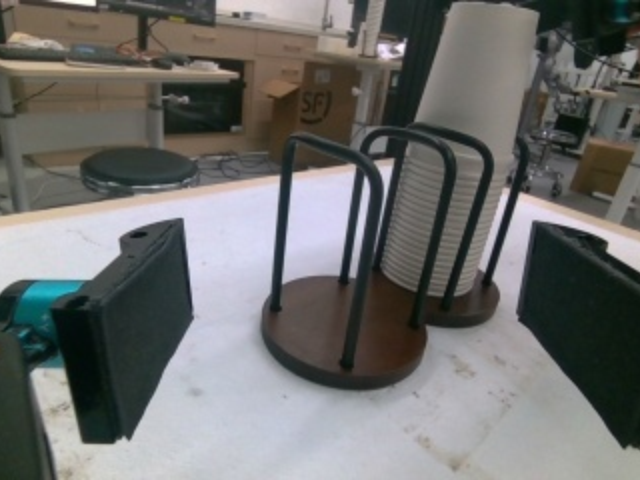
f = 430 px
**Question:** What margin of depth does the surface at (561, 103) have over the surface at (261, 125)? Reply in plain English.
**Answer:** by 4.0 feet

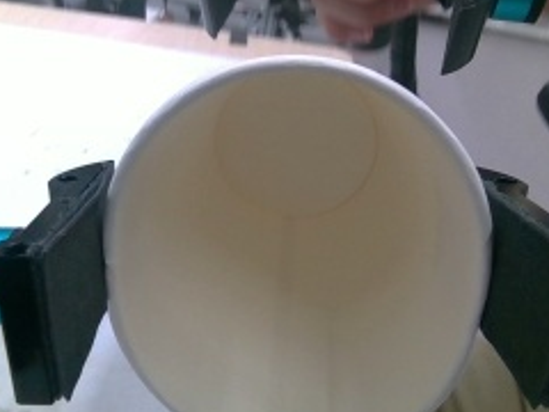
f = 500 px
**Question:** What margin of depth does the surface at (40, 179) have over the surface at (94, 294)? Reply in plain English.
**Answer:** by 0.7 feet

